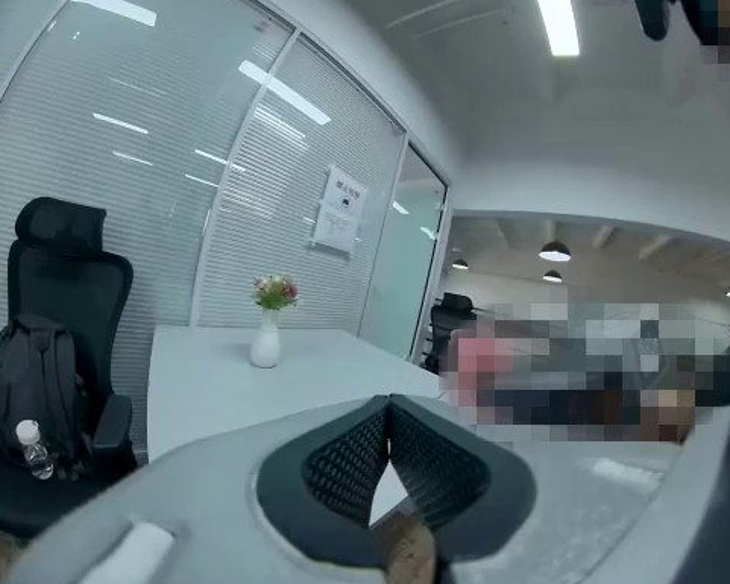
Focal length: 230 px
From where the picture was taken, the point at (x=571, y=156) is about 1.59 metres away.
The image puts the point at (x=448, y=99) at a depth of 2.02 metres.
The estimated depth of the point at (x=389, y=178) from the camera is 1.66 metres.
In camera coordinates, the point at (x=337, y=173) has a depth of 1.33 metres.
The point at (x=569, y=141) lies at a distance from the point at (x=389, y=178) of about 2.11 metres.
